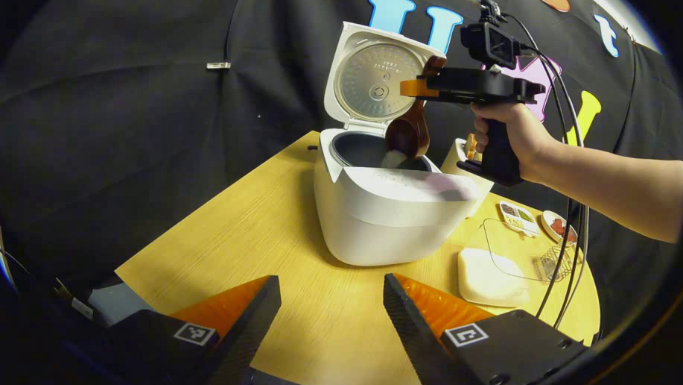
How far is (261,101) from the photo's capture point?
2.614ft

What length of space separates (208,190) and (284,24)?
828mm

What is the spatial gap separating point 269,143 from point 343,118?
507mm

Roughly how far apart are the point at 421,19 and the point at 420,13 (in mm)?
24

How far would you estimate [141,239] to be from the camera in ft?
2.223

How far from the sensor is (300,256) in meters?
0.383

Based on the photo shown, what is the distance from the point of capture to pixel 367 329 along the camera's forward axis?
28.9 centimetres

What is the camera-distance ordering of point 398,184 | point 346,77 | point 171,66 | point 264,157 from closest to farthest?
point 398,184 → point 346,77 → point 171,66 → point 264,157

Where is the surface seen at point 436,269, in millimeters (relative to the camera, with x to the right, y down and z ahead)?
(183, 172, 416)

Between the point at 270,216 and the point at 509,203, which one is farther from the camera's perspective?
the point at 509,203

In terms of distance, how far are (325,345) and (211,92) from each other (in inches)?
35.86

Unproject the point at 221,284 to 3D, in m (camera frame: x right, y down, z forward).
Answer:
(-0.171, 0.157, 0.293)

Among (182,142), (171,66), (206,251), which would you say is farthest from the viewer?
(182,142)

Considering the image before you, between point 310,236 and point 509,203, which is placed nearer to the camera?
point 310,236

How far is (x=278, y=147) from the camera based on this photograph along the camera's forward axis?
905 mm

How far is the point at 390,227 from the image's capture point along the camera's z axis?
30.1cm

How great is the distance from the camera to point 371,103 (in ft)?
1.576

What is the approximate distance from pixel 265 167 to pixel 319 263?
337 millimetres

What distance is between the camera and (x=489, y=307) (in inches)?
13.11

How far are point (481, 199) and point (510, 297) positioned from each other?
12.12 inches

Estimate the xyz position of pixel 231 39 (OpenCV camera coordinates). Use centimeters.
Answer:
(-39.9, -62.2, 62.8)

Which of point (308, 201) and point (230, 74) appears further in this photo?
point (230, 74)

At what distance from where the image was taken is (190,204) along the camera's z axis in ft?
2.853
